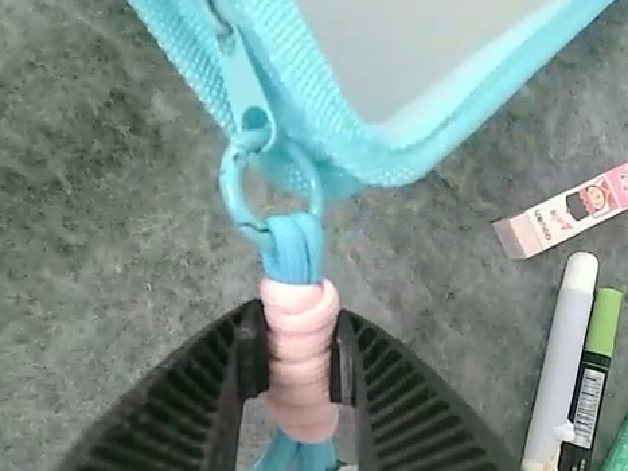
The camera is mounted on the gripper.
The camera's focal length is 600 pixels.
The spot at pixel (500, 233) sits 22.2 cm from the camera.
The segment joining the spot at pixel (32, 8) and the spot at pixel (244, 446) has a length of 16.3 cm.
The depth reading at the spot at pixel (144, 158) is 21.0 cm.
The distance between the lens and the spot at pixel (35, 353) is 20.2 cm.
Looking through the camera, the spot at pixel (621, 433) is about 22.1 cm away.
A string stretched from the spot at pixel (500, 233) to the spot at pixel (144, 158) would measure 13.0 cm.
